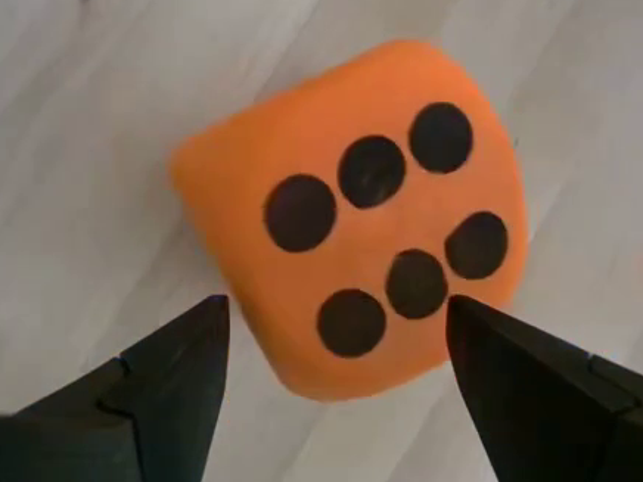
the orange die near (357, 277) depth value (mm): 112
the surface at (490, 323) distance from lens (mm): 90
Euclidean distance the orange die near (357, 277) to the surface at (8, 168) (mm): 120
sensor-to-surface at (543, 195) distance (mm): 224
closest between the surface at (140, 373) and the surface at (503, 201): surface at (140, 373)
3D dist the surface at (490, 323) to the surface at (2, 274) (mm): 150
